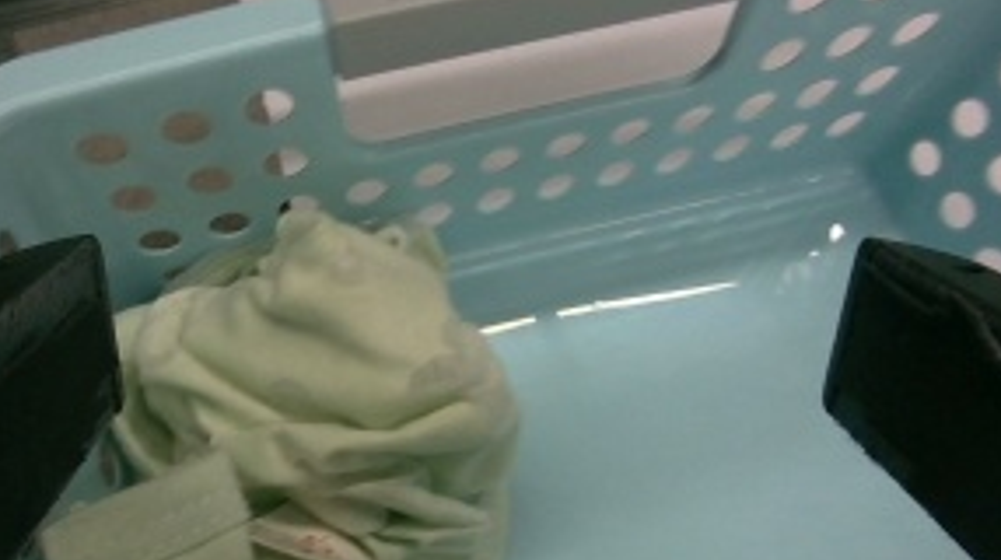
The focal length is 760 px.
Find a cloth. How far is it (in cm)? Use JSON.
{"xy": [320, 393], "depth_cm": 12.8}
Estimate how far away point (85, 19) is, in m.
1.151
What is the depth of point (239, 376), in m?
0.132
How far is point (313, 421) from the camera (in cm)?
13.1
